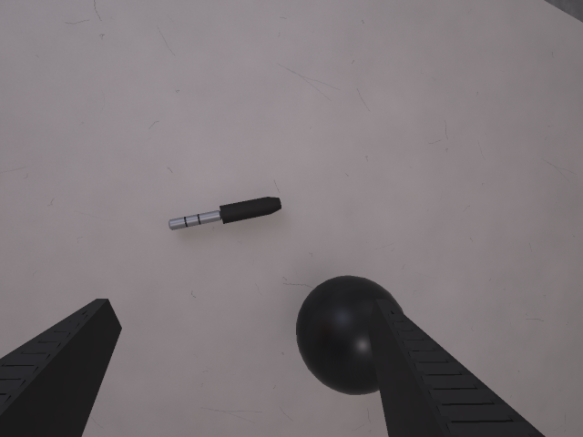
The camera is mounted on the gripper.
Q1. Depth estimate for the plug at column 230, row 213, please.
A1. about 0.172 metres

Q2. Tell me how far into the scene the ball at column 341, row 333 sits, measured from the camera.
A2. about 0.147 metres

Q3. Work out how much farther the spot at column 468, row 163 lies from the camera than the spot at column 49, row 41 does.
A3. about 0.074 metres

Q4. Depth estimate for the spot at column 61, row 222, please.
A4. about 0.160 metres

Q5. Need depth of the spot at column 328, row 22 from the camera.
A5. about 0.182 metres

Q6. The ball at column 341, row 333 and the plug at column 230, row 213: distance?
A6. about 0.090 metres

Q7. How far are the spot at column 260, row 254 and the spot at column 135, row 234 from each other?
A7. about 0.076 metres

Q8. Report the point-to-point distance between the spot at column 328, row 22 and the spot at column 140, row 72.
A8. about 0.116 metres

